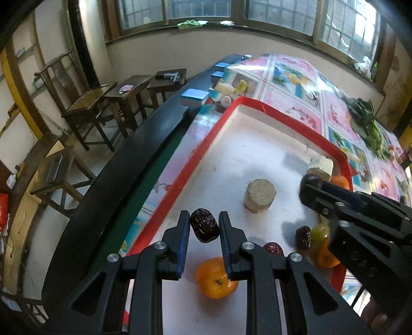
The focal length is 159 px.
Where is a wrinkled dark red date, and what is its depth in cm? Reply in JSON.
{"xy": [204, 228], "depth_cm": 10.4}
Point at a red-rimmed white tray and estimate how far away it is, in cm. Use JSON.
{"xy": [206, 140], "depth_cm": 15.5}
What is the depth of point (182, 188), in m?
0.146
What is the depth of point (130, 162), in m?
0.189
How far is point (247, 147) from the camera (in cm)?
18.3
